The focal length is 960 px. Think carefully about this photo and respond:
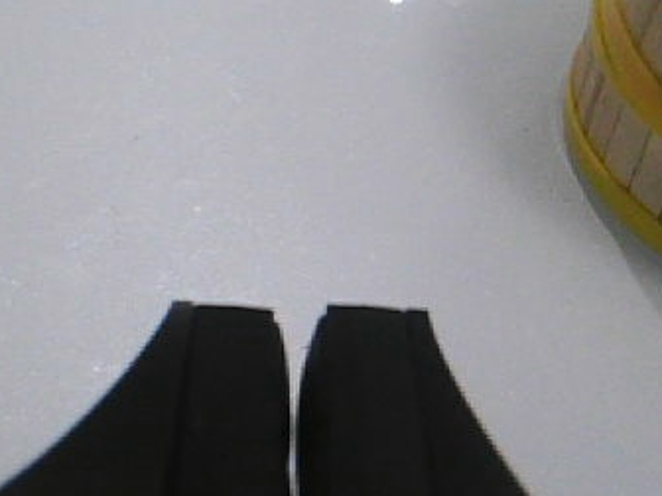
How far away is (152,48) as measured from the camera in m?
0.48

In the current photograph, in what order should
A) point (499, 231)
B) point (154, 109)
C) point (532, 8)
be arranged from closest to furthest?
1. point (499, 231)
2. point (154, 109)
3. point (532, 8)

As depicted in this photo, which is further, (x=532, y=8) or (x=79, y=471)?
(x=532, y=8)

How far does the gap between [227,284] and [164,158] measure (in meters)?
0.08

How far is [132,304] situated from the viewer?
1.244 ft

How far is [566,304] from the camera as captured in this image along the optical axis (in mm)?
391

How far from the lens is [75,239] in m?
0.40

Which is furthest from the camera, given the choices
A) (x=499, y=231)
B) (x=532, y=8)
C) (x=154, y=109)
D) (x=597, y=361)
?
(x=532, y=8)

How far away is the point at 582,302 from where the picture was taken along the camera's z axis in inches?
15.42

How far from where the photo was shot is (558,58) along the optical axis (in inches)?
19.30

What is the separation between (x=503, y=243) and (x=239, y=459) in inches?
13.06

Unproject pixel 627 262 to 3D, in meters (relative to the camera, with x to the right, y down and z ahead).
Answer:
(0.122, 0.006, 0.405)

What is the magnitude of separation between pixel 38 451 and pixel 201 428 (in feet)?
0.87

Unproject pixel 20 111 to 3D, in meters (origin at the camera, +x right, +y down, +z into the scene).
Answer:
(-0.146, -0.064, 0.446)

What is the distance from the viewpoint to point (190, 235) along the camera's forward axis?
15.87 inches

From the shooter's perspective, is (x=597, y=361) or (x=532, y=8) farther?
(x=532, y=8)

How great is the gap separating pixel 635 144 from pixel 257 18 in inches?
8.23

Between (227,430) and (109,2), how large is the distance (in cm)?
45.0

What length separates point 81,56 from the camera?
47.5cm

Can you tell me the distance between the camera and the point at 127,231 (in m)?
0.40

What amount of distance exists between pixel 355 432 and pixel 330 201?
0.33 meters

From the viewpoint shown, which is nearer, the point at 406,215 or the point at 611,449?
the point at 611,449

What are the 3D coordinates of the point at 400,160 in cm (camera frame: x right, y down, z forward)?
(3.2, -4.0, 43.8)
